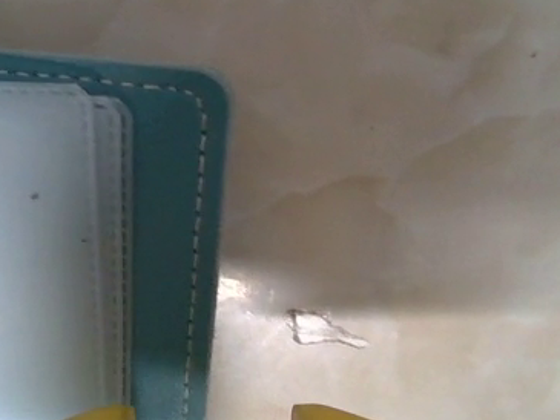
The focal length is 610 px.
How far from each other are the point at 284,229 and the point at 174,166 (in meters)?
0.022

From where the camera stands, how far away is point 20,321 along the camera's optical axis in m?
0.102

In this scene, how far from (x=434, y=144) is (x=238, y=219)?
3.5cm

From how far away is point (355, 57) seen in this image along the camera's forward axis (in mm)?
95

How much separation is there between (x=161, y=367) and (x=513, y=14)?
3.28 inches

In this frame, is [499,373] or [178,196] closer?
[178,196]

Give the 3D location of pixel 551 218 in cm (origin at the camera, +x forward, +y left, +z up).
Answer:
(11.1, -4.7, -0.1)

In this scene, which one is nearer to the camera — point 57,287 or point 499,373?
point 57,287

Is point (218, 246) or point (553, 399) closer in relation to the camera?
point (218, 246)

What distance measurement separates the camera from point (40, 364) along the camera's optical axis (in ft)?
0.345

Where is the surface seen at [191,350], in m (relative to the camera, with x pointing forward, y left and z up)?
(0.110, 0.016, -0.026)

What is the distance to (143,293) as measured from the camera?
0.341ft

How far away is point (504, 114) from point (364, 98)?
0.023 m

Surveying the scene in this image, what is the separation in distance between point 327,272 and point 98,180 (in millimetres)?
43

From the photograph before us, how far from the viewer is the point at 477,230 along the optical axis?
110mm

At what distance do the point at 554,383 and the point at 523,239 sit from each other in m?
0.034

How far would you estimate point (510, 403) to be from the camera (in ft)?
0.415

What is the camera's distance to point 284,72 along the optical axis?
0.311 ft

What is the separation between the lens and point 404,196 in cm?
10.6

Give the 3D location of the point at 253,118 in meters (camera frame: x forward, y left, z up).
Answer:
(0.097, 0.004, 0.015)

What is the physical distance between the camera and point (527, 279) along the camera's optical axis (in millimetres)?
115
